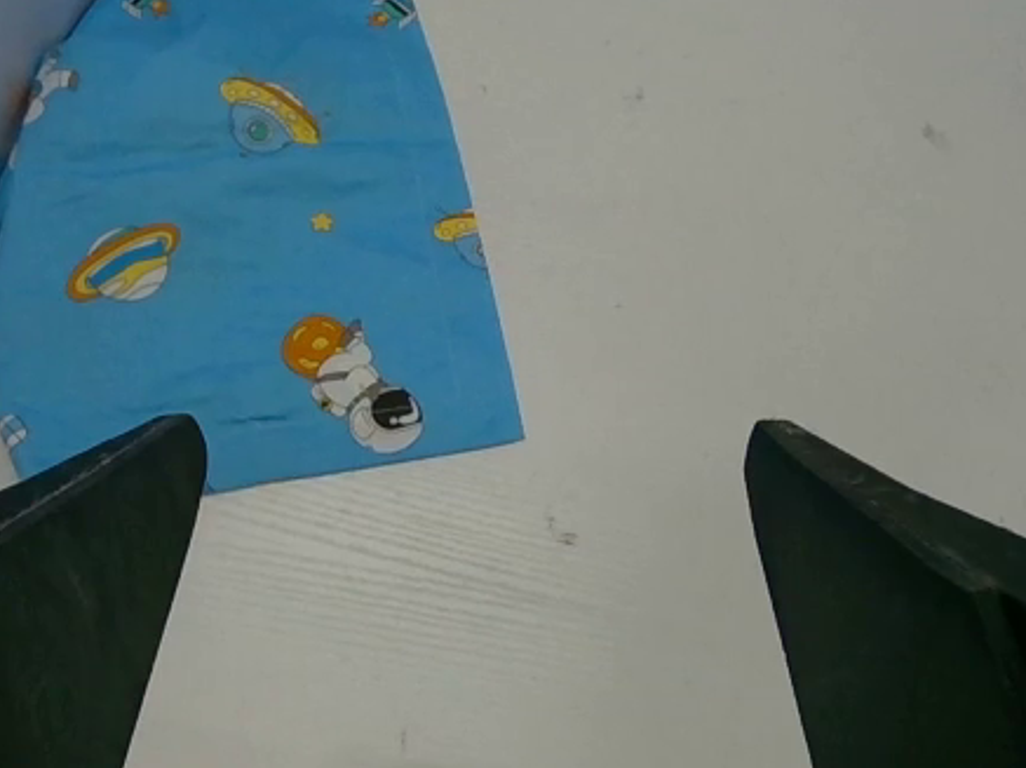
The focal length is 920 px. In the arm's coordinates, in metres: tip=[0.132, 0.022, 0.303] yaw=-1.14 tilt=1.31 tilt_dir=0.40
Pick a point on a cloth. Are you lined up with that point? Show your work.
Cloth: pixel (233, 224)
Spot straight below the gripper: (414, 630)
Error right in the picture ≈ -0.105 m
Error up in the picture ≈ 0.202 m
Picture right, in the arm's axes = (cos(yaw), sin(yaw)) = (cos(-1.14), sin(-1.14)) = (0.418, -0.909)
Picture up, in the arm's axes = (-sin(yaw), cos(yaw)) = (0.909, 0.418)
Move = error right × picture right + error up × picture up = -0.105 × (0.418, -0.909) + 0.202 × (0.909, 0.418) = (0.140, 0.180) m
New position = tip + move = (0.132, 0.022) + (0.140, 0.180) = (0.272, 0.202) m
Distance to move = √(0.140² + 0.180²) = 0.228 m
Lined up (within 0.02 m)? 0.228 ≥ 0.02, so no
